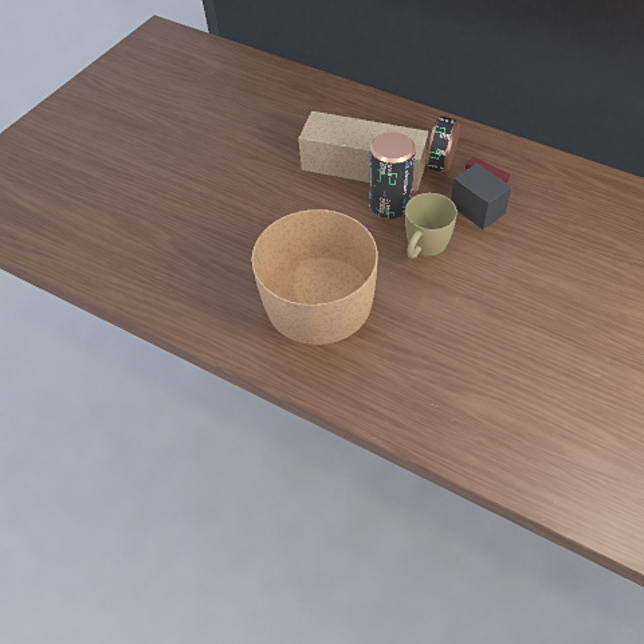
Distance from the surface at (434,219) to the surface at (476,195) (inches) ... 3.0
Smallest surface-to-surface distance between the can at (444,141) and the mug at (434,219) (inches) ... 3.7
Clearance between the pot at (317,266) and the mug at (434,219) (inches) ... 2.4
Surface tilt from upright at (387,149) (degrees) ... 89
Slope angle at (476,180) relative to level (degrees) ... 0
